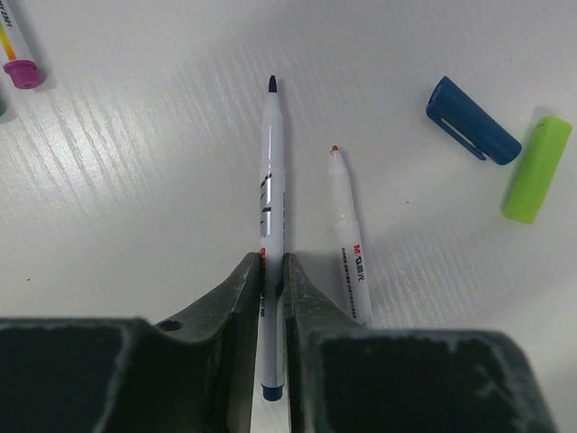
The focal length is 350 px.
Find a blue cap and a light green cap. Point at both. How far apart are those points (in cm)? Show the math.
Blue cap: at (452, 108), depth: about 13.3 cm
Light green cap: at (550, 135), depth: about 13.5 cm
Gap across the image: about 4.0 cm
Depth gap = 13.5 - 13.3 = 0.2 cm
Total distance = sqrt(gap across the image^2 + depth gap^2) = sqrt(4.0^2 + 0.2^2) = 4.0 cm
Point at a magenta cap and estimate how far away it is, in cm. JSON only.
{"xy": [22, 71], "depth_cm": 13.3}
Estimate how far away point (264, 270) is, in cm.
14.5
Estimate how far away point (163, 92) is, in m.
0.14
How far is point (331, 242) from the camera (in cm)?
14.9
